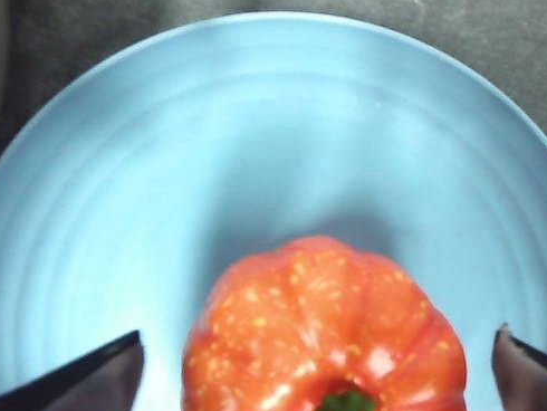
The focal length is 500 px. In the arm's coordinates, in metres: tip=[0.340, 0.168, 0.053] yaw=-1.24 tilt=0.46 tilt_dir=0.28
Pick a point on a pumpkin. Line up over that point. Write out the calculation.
Pumpkin: at (323, 376)
Going straight down, the gripper lands at: (320, 343)
Error right in the picture: about 0.000 m
Error up in the picture: about -0.005 m
Picture right, in the arm's axes = (cos(yaw), sin(yaw)) = (cos(-1.24), sin(-1.24)) = (0.325, -0.946)
Picture up, in the arm's axes = (-sin(yaw), cos(yaw)) = (0.946, 0.325)
Move = error right * picture right + error up * picture up = 0.000 * (0.325, -0.946) + (-0.005) * (0.946, 0.325) = (-0.005, -0.002) m
Goal = tip + move = (0.340, 0.168) + (-0.005, -0.002) = (0.335, 0.166) m
Length of the move = sqrt((-0.005)^2 + (-0.002)^2) = 0.005 m
Lined up before moving (within 0.02 m)? 0.005 < 0.02, so yes
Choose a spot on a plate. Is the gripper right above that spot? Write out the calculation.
Plate: at (290, 149)
Going straight down, the gripper lands at: (320, 343)
Error right in the picture: about -0.010 m
Error up in the picture: about 0.064 m
Picture right, in the arm's axes = (cos(yaw), sin(yaw)) = (cos(-1.24), sin(-1.24)) = (0.325, -0.946)
Picture up, in the arm's axes = (-sin(yaw), cos(yaw)) = (0.946, 0.325)
Move = error right * picture right + error up * picture up = -0.010 * (0.325, -0.946) + 0.064 * (0.946, 0.325) = (0.057, 0.030) m
Goal = tip + move = (0.340, 0.168) + (0.057, 0.030) = (0.397, 0.198) m
Length of the move = sqrt(0.057^2 + 0.030^2) = 0.064 m
Lined up (within 0.02 m)? 0.064 >= 0.02, so no
